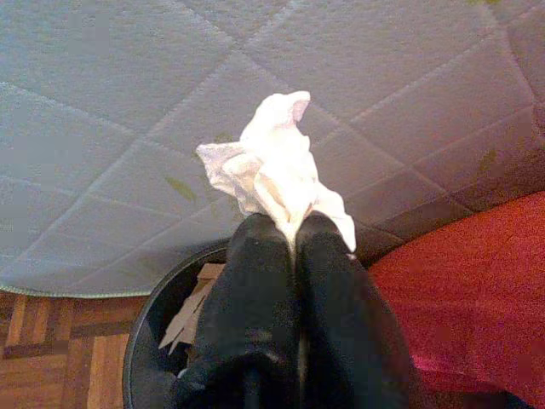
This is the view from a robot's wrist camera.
Need depth of the round black waste bin at column 150, row 341 from the camera. Don't use digits.
=> forty-five centimetres
Tell me which of the crumpled white tissue at column 268, row 165 and the surface at column 208, row 224 is more distant from the lens.
=> the surface at column 208, row 224
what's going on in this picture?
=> a black gripper is holding a crumpled white tissue above a dark bin with some brownish scraps in it, beside a pale quilted surface and something red, with a wooden floor below.
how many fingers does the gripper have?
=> the gripper has two fingers.
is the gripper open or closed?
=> closed on something
